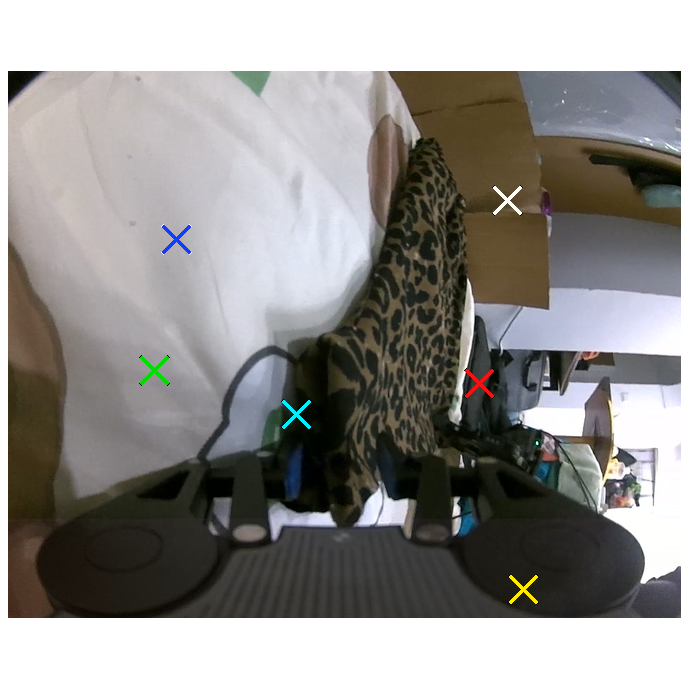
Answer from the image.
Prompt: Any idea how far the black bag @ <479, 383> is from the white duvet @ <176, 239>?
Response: The actual distance between the black bag @ <479, 383> and the white duvet @ <176, 239> is close to 64.9 cm.

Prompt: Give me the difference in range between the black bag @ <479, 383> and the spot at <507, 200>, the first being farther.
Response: From the camera, the black bag @ <479, 383> is more distant than the spot at <507, 200> by 19.5 cm.

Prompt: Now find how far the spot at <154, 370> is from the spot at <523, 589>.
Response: The spot at <523, 589> and the spot at <154, 370> sit about 11.1 cm from each other.

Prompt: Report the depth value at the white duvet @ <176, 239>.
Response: As far as I can tell, the white duvet @ <176, 239> is 8.7 cm from the camera.

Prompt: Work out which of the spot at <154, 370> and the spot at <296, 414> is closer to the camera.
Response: The spot at <154, 370> and the spot at <296, 414> differ in depth, and the closer of them is the spot at <154, 370>.

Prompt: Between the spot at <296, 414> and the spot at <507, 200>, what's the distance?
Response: The spot at <296, 414> and the spot at <507, 200> are 52.2 cm apart.

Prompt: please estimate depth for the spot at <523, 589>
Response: Along the camera's viewing axis, the spot at <523, 589> is 3.6 cm out.

